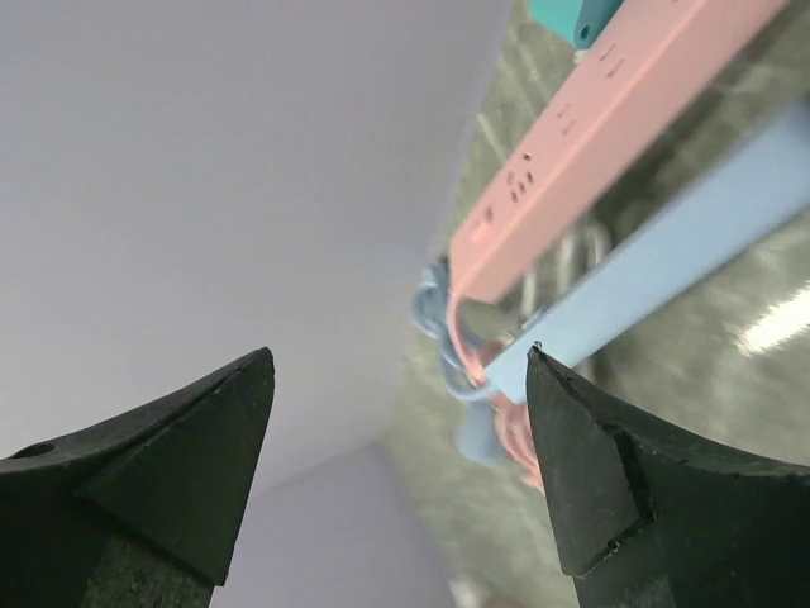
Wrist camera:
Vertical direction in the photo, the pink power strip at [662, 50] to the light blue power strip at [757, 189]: down.
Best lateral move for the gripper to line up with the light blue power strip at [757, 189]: right.
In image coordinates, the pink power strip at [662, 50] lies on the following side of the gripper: right.
